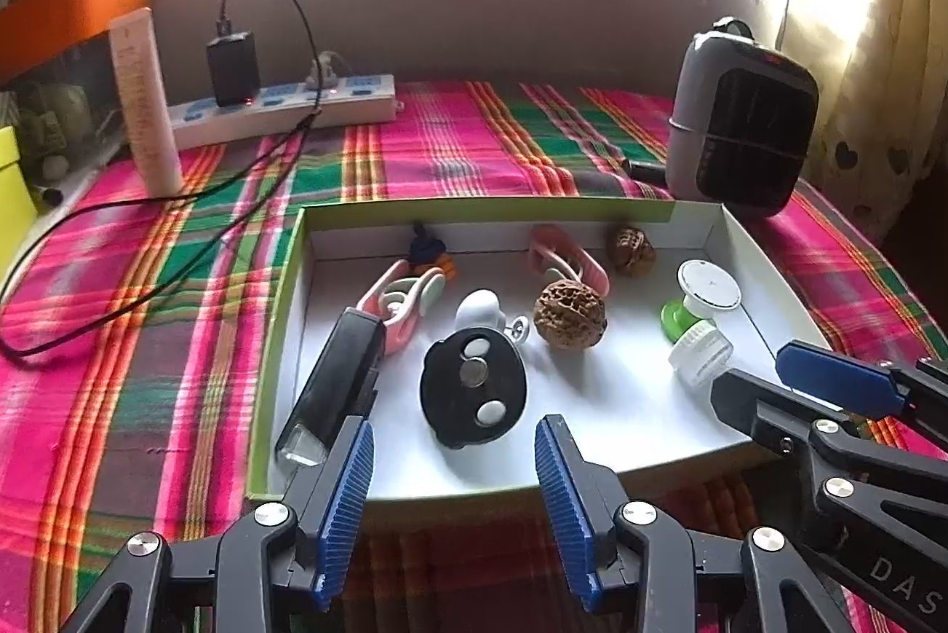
**Q: distance between the tray @ [636, 421] and the walnut @ [568, 309] in millimetres?**
55mm.

**the walnut @ [568, 309] how wide
Use millimetres.**
30mm.

